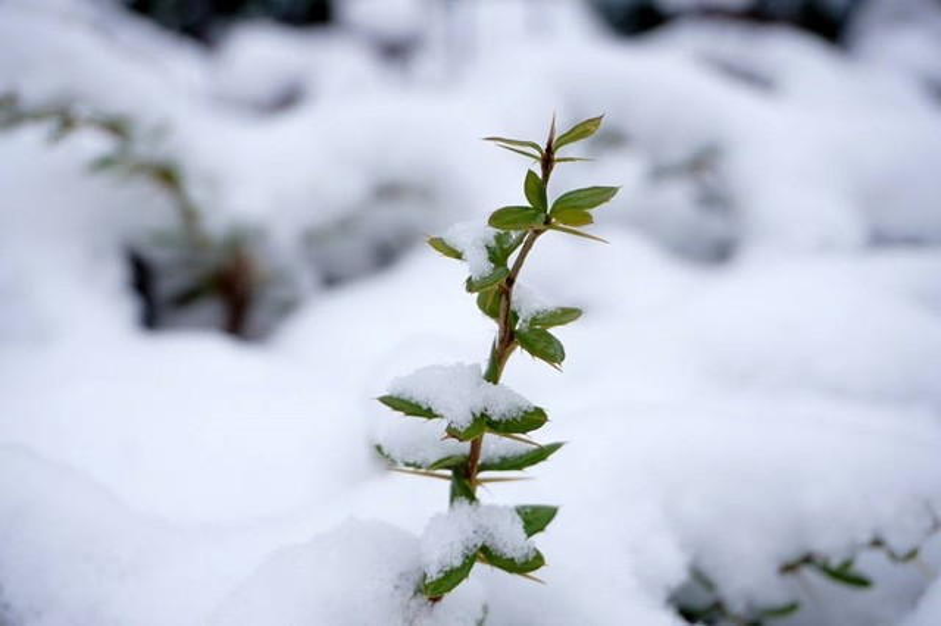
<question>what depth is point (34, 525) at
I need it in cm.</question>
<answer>Somewhere near 20.8 cm.</answer>
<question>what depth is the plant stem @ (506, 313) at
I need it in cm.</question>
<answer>Somewhere near 15.1 cm.</answer>
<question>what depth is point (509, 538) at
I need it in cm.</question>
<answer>Somewhere near 16.0 cm.</answer>
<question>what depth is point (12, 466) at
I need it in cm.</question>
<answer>Somewhere near 22.3 cm.</answer>
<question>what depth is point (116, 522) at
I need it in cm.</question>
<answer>Somewhere near 21.6 cm.</answer>
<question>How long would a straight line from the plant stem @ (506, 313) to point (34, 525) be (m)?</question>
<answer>0.156 m</answer>
